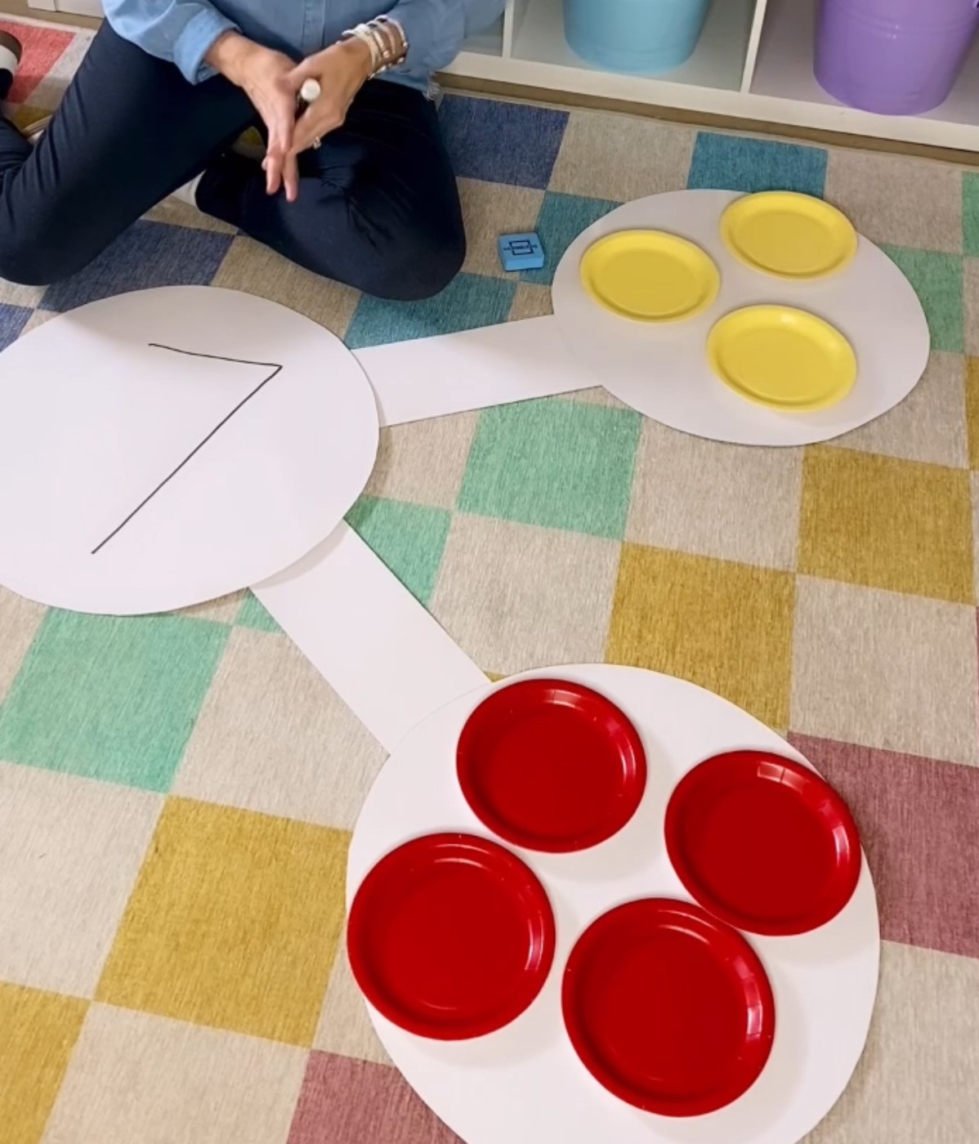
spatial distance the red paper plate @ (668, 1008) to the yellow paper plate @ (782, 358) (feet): 3
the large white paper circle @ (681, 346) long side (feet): 2
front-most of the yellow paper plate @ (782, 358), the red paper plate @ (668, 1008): red paper plate
